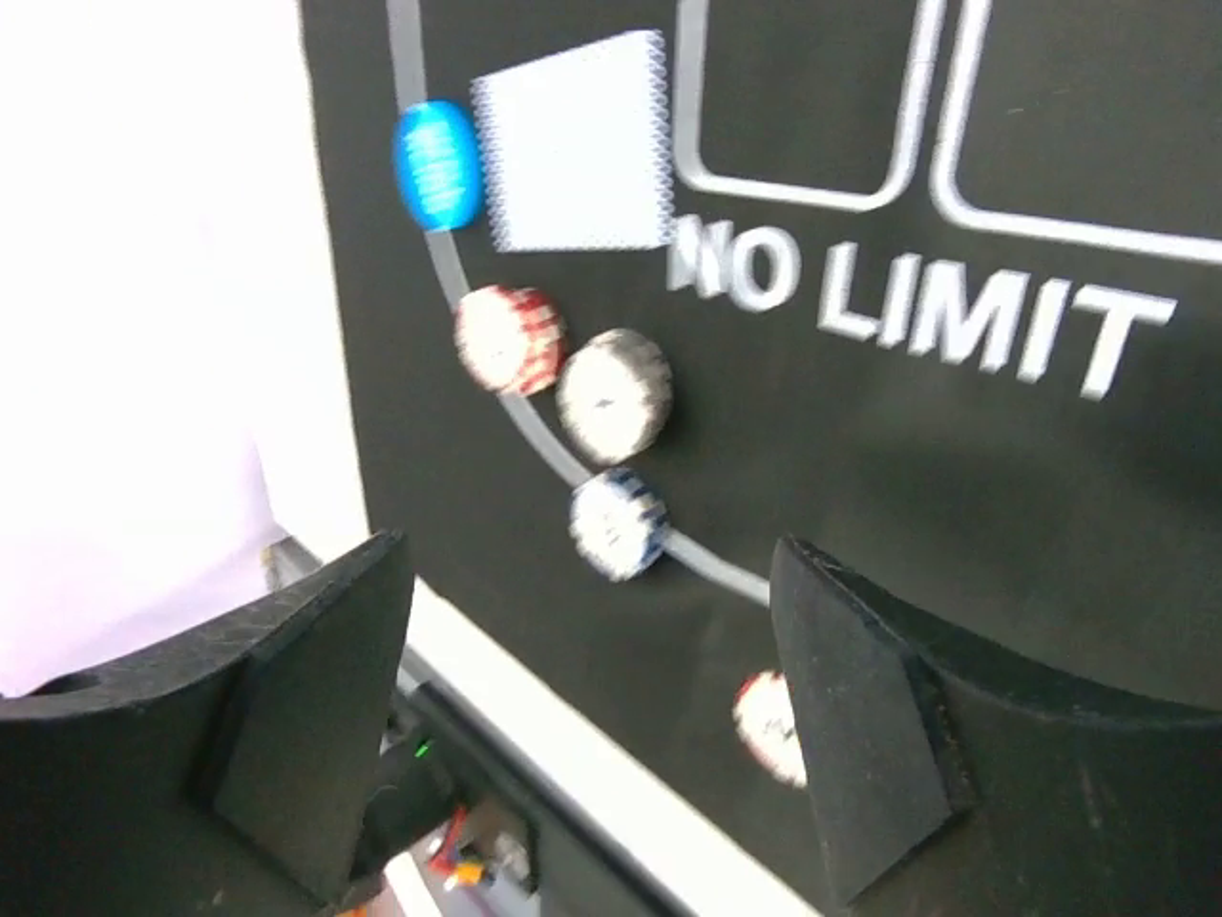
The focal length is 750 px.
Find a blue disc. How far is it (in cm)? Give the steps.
Pixel: (440, 172)
Edge pixels: (427, 102), (447, 230)
Span in the image = √((447 − 427)² + (230 − 102)²) = 130 px
Real span ≈ 4.9 cm
Depth = focal length × real span / span in the image = 750 × 4.9 / 130 = 28.3 cm
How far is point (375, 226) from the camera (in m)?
0.372
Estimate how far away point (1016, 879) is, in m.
0.067
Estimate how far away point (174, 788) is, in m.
0.066
